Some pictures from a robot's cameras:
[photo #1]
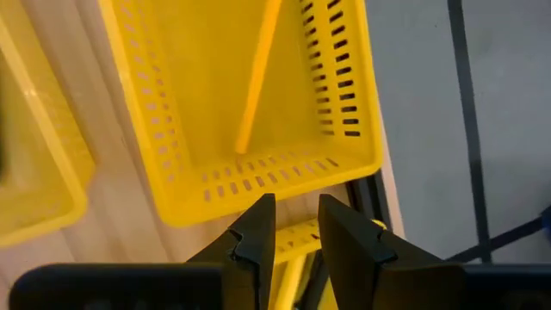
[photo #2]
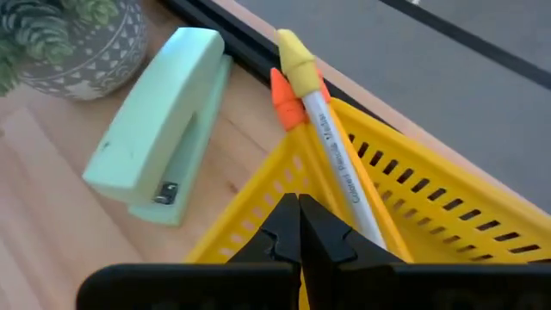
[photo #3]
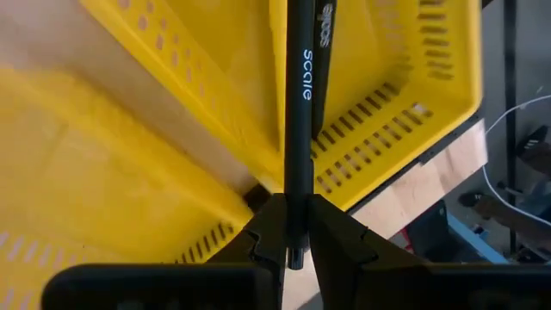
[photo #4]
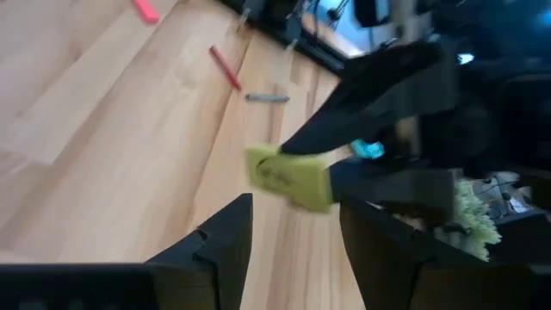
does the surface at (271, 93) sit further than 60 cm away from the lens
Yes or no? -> No.
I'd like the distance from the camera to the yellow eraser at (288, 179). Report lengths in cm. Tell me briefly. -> Roughly 11.3 cm from the viewpoint.
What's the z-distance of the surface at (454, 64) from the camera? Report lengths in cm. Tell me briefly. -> The surface at (454, 64) sits about 11.7 cm away.
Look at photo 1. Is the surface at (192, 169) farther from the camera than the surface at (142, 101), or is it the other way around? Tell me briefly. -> The surface at (192, 169) is farther.
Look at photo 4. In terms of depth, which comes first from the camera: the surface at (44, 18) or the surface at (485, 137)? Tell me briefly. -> Closer: the surface at (485, 137)
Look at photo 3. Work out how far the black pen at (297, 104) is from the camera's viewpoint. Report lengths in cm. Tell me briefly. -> Somewhere near 9.6 cm.
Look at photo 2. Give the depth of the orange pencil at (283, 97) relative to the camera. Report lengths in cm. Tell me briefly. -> Roughly 10.8 cm.
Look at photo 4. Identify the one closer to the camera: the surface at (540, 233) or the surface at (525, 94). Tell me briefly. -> The surface at (525, 94) is nearer.
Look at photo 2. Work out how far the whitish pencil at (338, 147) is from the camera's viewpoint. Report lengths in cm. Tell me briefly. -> Close to 10.3 cm.
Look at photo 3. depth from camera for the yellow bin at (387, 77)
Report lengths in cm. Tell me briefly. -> I'd say 17.3 cm.
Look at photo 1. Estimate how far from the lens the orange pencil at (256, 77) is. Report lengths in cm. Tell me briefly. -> Somewhere near 17.8 cm.
